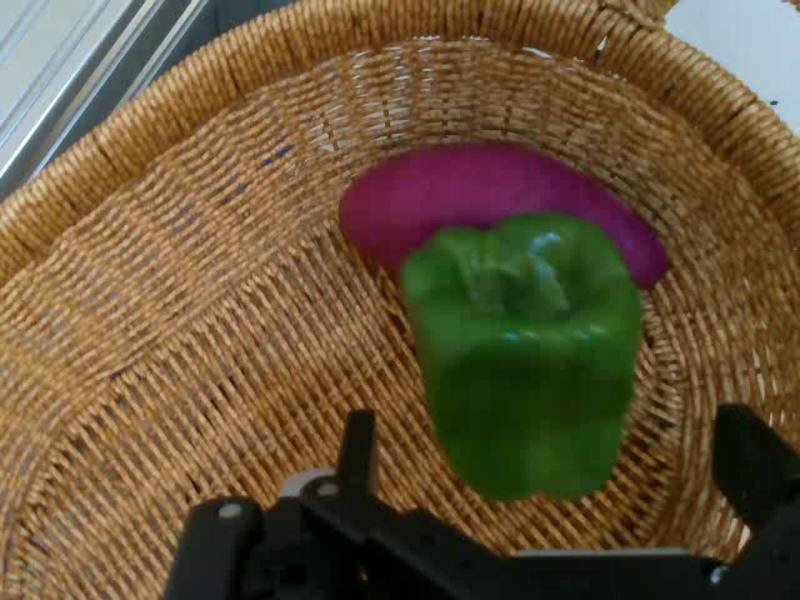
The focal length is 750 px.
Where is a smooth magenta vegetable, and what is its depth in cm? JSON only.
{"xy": [423, 193], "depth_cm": 25.1}
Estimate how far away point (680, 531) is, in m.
0.256
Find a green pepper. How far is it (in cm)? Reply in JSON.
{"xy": [526, 306], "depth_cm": 20.7}
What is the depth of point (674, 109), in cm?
24.3
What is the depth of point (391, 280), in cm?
29.4
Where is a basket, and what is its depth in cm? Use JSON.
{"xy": [195, 330], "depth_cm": 30.4}
